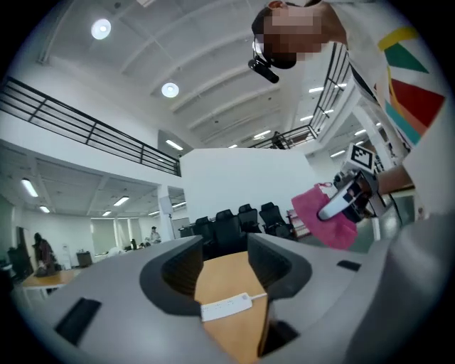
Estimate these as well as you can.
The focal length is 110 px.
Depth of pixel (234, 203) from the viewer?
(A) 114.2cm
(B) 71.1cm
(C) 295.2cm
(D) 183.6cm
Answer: (C) 295.2cm
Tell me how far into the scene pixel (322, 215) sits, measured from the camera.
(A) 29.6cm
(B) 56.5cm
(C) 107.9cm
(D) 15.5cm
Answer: (D) 15.5cm
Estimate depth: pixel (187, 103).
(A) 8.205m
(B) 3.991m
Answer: (B) 3.991m
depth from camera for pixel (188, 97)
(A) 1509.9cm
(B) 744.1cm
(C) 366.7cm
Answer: (C) 366.7cm
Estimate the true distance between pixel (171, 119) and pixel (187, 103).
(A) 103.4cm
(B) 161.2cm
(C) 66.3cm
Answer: (A) 103.4cm
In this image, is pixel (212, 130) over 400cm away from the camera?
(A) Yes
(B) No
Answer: (A) Yes
